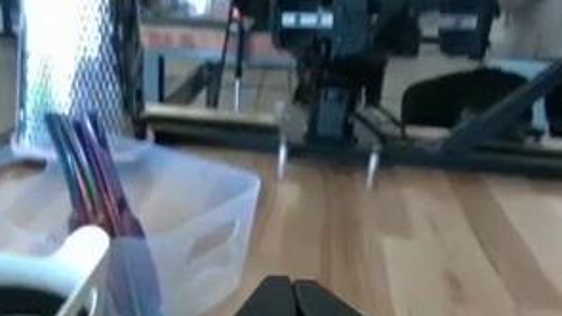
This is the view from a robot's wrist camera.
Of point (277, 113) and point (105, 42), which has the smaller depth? point (105, 42)
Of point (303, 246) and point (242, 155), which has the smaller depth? point (303, 246)
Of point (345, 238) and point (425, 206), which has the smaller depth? point (345, 238)
